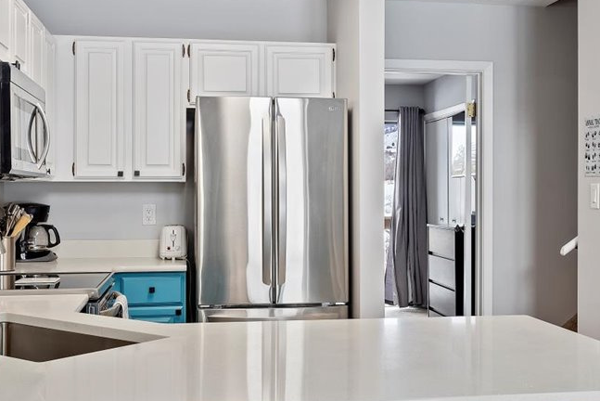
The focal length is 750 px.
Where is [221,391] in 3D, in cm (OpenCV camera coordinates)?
(-14, 35, 138)

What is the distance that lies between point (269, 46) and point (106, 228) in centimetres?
144

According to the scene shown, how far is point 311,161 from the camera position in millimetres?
3795

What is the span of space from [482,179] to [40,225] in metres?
2.65

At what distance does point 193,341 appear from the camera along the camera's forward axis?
72.3 inches

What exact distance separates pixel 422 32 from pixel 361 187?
1.38 meters

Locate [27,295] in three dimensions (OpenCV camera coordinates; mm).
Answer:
(-1001, 349, 2780)

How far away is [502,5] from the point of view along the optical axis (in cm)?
471

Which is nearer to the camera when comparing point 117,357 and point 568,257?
point 117,357

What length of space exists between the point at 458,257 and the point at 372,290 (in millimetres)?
2708

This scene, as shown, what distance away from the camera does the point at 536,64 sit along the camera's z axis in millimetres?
4764

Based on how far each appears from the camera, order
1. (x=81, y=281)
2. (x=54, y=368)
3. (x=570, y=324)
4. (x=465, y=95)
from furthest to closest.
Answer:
(x=465, y=95)
(x=570, y=324)
(x=81, y=281)
(x=54, y=368)

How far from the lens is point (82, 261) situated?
13.9 ft

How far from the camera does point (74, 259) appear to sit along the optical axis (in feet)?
14.2

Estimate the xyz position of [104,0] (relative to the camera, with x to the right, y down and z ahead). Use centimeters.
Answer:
(-115, -117, 441)

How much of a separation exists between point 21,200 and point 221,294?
57.3 inches

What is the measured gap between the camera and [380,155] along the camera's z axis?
3.79m

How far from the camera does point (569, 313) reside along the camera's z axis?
189 inches

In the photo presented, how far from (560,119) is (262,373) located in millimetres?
3813

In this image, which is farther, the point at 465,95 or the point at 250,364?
the point at 465,95

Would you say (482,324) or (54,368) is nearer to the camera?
(54,368)

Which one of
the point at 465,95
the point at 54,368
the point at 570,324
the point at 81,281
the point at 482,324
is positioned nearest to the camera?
the point at 54,368

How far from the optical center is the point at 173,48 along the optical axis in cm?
417
